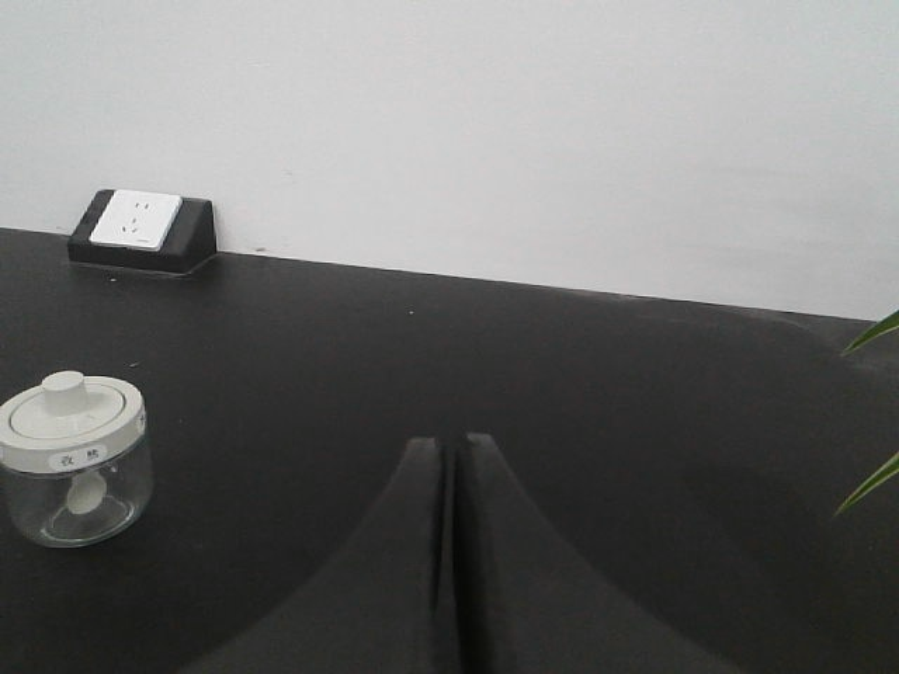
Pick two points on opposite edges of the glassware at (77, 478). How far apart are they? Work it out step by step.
Physical size ≈ 10.4 cm
Edge pixels: (77, 372), (77, 546)
Size in the image = 546 - 372 = 174 px
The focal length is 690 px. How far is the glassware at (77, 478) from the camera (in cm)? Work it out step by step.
Depth = focal length * physical size / size in the image = 690 * 10.4 / 174 = 41.2 cm
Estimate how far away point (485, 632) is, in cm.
7.1
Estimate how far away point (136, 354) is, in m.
0.64
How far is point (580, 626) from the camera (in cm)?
6.8
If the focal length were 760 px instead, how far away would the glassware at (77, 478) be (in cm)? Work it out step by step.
Depth = focal length * physical size / size in the image = 760 * 10.4 / 174 = 45.4 cm
